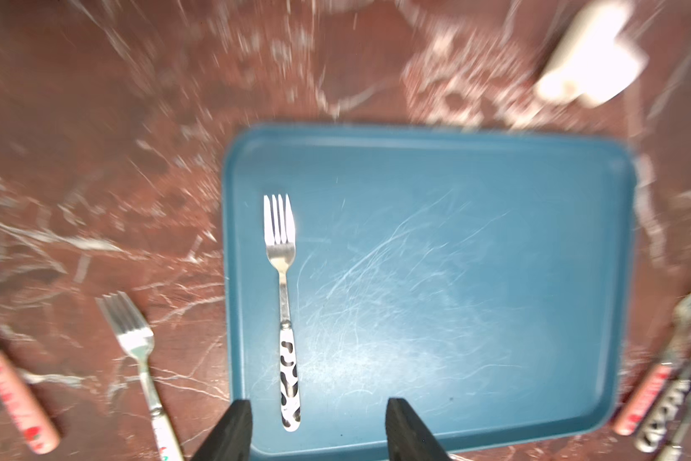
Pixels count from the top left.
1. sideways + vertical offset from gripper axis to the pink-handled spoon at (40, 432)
left by 208 millimetres and down by 120 millimetres
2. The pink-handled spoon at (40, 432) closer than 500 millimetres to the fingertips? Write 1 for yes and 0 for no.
1
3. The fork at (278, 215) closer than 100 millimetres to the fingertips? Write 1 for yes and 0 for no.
0
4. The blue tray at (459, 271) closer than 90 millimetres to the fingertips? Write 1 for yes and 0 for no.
0
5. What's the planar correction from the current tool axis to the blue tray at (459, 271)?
right by 127 millimetres and down by 42 millimetres
